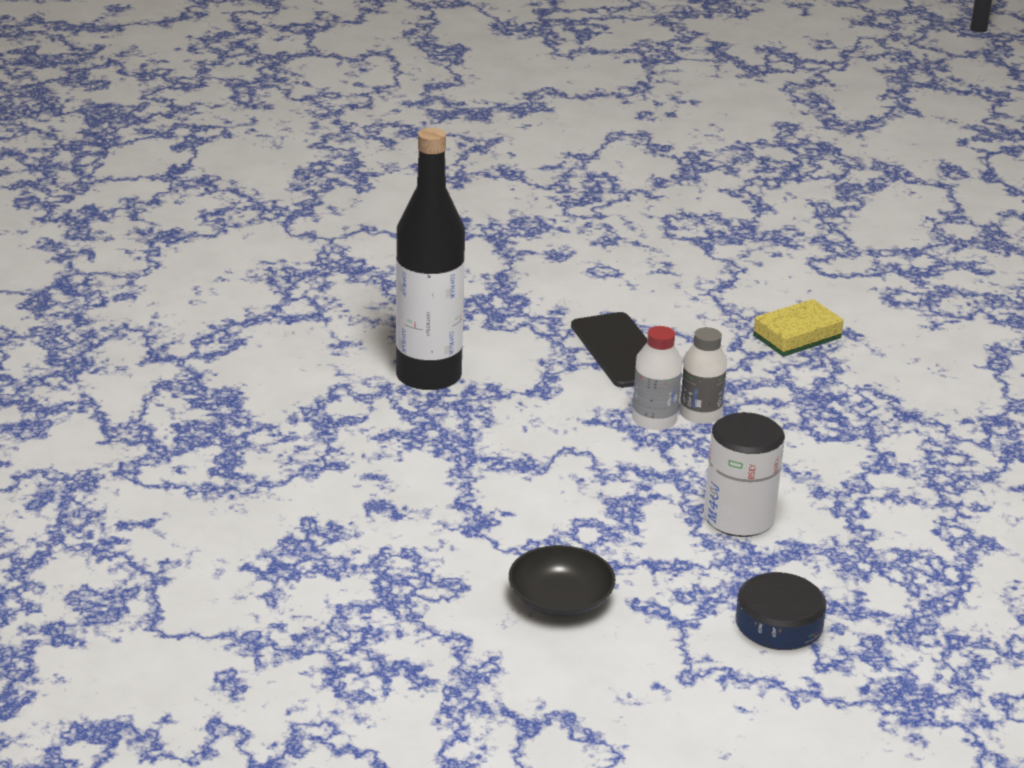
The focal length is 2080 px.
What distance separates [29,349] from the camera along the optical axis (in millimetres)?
2400

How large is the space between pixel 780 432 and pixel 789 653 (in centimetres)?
24.2

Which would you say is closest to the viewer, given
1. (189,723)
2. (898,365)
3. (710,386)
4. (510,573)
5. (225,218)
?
(189,723)

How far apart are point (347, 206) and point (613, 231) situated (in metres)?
0.35

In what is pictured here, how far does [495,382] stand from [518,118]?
72.3 centimetres

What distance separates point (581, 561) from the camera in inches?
81.15

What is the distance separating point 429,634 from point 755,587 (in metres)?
0.32

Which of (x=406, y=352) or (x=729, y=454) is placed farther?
(x=406, y=352)

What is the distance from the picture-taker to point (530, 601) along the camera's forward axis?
1.99 meters

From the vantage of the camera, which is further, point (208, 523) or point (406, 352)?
point (406, 352)

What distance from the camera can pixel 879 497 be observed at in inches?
86.61

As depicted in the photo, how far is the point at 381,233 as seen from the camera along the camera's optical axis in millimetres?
2671

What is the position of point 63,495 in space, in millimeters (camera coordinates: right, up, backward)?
(-466, -116, -2155)

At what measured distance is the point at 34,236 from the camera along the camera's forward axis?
263.4 cm

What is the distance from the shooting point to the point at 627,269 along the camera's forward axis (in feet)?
8.56

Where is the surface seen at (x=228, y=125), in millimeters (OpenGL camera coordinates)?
(-401, 365, -2934)

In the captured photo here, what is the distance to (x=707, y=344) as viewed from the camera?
89.27 inches
